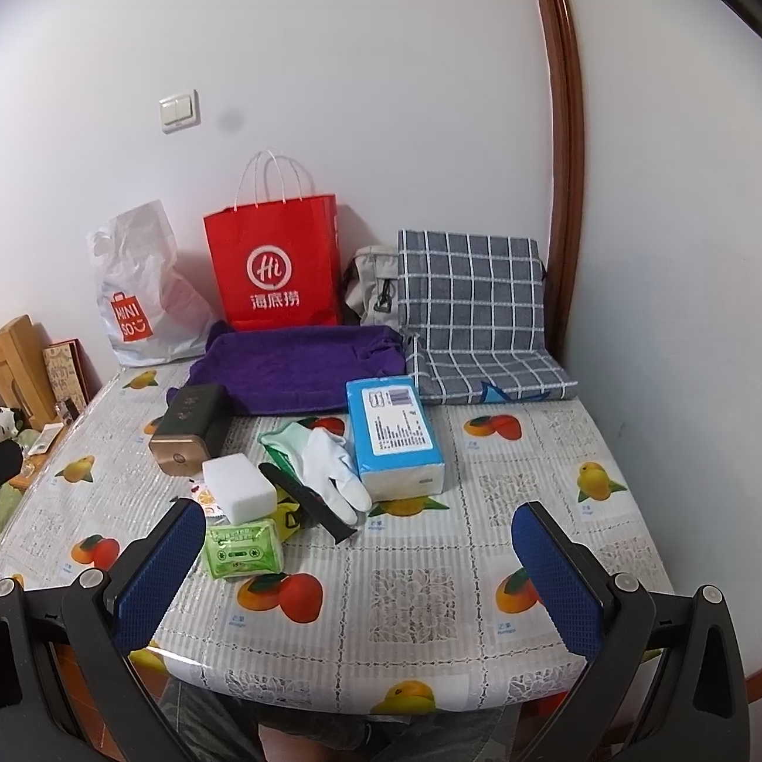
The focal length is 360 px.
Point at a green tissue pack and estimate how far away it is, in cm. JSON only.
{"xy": [249, 548], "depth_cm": 30.4}
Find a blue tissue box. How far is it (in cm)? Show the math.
Pixel: (398, 456)
Edges: (354, 443), (432, 432)
Apparent size = sqrt((432 - 354)^2 + (443 - 432)^2) = 79 px
True size: about 8.8 cm
Distance = focal length * true size / apparent size = 360 * 8.8 / 79 = 40.1 cm
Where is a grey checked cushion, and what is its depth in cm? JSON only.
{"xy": [470, 292], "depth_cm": 58.2}
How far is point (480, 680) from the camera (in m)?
0.22
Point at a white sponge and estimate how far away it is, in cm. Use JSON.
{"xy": [239, 487], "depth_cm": 32.6}
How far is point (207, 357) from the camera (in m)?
0.61
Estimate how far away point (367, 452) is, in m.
0.38
